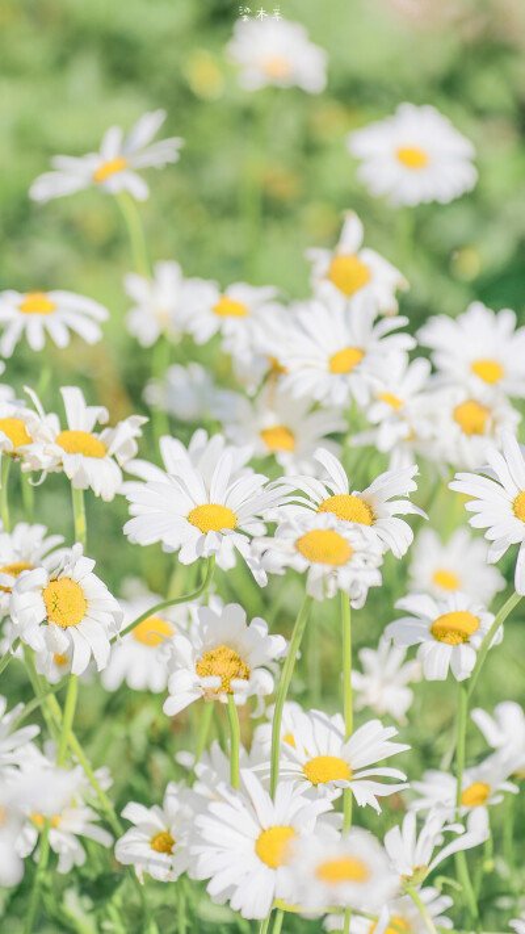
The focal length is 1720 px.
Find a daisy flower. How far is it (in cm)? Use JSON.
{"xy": [110, 163], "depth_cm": 66.8}
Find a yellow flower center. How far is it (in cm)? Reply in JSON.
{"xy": [348, 509], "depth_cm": 46.0}
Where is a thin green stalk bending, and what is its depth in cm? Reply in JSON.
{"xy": [286, 686], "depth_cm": 43.8}
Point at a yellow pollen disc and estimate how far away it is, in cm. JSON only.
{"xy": [222, 666], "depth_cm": 46.6}
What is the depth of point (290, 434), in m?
0.63
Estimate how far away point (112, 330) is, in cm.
90.1
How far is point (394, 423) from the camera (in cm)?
56.8
